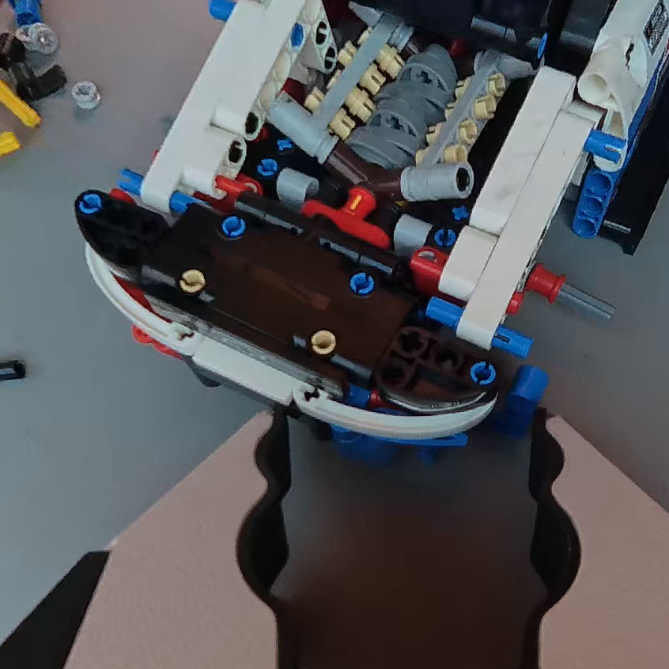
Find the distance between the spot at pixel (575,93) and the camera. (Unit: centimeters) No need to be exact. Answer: 16 centimeters.
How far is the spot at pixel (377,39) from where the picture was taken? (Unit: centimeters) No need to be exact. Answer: 18 centimeters.
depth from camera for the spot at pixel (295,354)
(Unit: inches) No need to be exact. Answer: 5 inches.
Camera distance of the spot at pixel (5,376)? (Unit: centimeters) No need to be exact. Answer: 18 centimeters.
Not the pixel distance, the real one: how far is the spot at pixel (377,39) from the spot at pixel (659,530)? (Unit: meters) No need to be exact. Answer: 0.14 meters.
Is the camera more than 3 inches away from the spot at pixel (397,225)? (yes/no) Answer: Yes.
